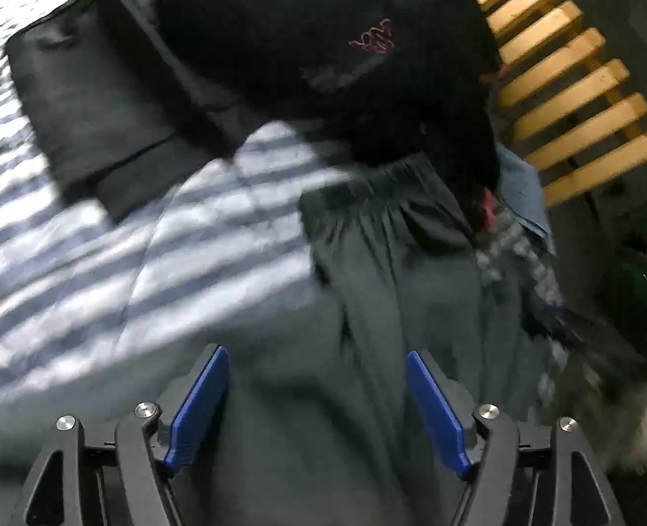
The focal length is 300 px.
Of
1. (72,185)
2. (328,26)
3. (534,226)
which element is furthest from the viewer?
(534,226)

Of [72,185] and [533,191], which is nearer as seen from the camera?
[72,185]

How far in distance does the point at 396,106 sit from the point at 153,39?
20.8 cm

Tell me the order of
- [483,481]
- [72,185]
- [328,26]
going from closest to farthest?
1. [483,481]
2. [72,185]
3. [328,26]

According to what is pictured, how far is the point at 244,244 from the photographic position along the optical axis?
6.76 inches

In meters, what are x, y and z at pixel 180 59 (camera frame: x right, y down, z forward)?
(-0.105, -0.153, 0.171)

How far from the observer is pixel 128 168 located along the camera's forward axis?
154mm

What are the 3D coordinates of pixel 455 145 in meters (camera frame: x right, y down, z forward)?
(0.132, -0.118, 0.269)

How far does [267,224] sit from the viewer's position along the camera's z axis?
0.596ft

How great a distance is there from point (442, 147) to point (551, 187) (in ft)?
0.734

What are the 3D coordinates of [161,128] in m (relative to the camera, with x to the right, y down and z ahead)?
(-0.107, -0.090, 0.167)

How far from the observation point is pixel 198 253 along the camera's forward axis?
15.8 cm

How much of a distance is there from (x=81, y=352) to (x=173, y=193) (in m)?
0.107

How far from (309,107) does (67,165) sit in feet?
0.593

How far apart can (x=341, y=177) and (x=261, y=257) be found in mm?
89

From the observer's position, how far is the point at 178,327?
5.48 inches

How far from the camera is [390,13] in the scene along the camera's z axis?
0.189 m

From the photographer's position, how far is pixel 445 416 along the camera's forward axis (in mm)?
82

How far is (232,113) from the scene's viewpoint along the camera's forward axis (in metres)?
0.191

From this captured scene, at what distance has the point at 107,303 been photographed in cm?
12.9

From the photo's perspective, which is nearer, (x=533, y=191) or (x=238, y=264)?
(x=238, y=264)

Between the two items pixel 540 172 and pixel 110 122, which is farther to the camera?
pixel 540 172

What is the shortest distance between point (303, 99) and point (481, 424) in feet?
0.761
